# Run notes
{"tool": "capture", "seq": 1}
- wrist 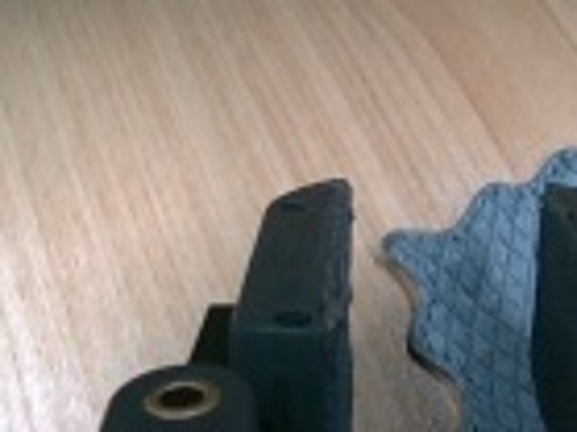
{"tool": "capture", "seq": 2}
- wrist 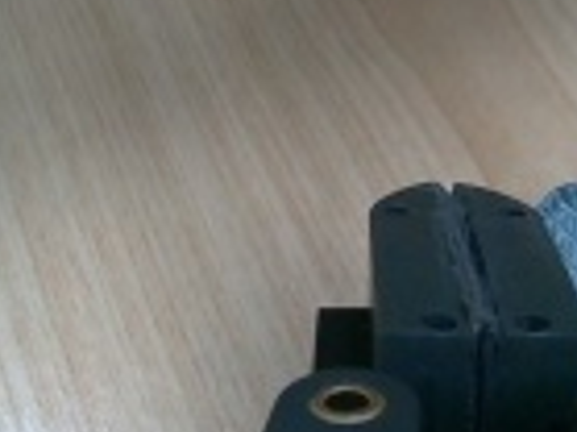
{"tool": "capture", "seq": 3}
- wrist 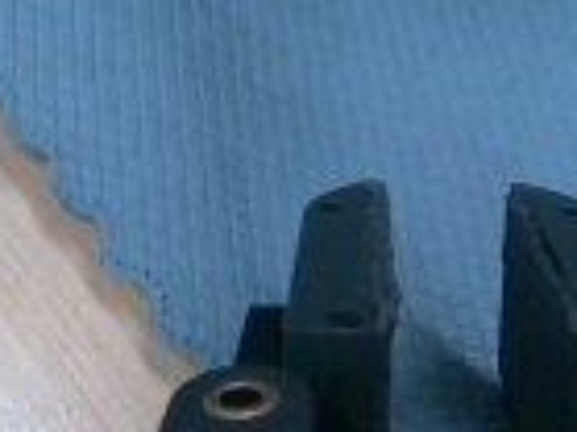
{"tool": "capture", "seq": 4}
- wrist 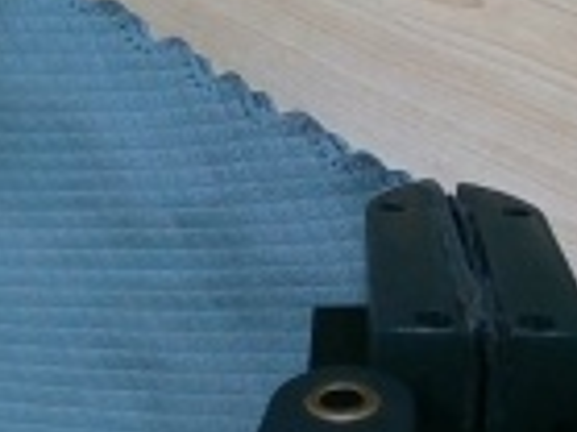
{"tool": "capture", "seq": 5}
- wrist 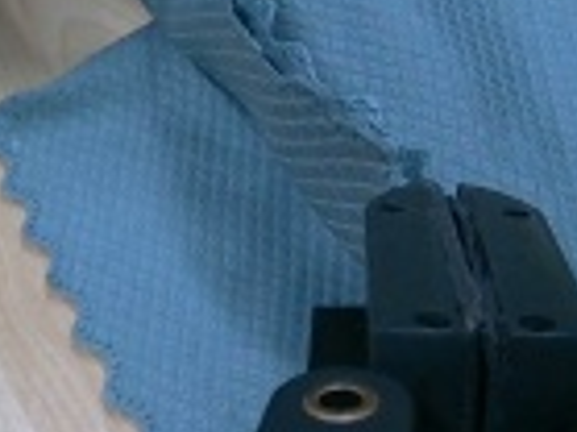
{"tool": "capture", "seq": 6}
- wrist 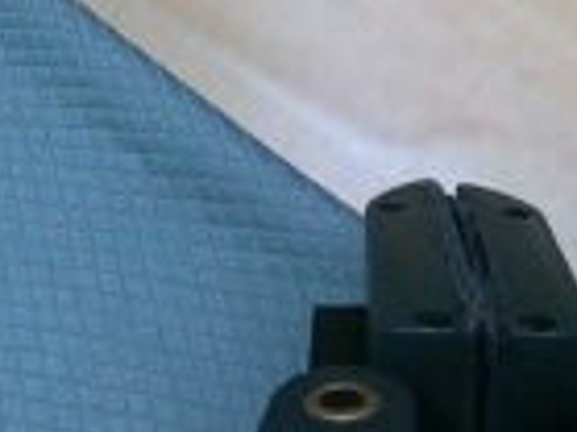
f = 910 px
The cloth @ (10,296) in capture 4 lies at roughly 5.6 inches from the camera.
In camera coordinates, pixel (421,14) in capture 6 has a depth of 5.8 inches.
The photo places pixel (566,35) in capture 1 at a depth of 5.4 inches.
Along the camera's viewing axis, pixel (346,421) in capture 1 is 3.2 inches out.
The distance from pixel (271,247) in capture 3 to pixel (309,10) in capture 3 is 2.0 inches.
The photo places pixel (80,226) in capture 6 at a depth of 5.1 inches.
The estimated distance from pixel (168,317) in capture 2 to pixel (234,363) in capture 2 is 0.4 inches.
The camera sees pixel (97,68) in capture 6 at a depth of 5.6 inches.
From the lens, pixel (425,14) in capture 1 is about 5.5 inches away.
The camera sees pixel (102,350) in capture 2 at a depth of 4.5 inches.
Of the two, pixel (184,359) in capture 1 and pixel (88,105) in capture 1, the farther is pixel (88,105) in capture 1.
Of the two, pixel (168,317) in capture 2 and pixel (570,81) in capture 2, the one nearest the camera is pixel (168,317) in capture 2.
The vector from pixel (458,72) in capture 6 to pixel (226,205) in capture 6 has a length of 1.7 inches.
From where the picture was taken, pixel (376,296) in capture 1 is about 4.5 inches away.
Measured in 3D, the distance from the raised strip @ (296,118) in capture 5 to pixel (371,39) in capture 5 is 1.2 inches.
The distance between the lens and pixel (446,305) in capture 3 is 4.4 inches.
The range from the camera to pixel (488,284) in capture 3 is 4.5 inches.
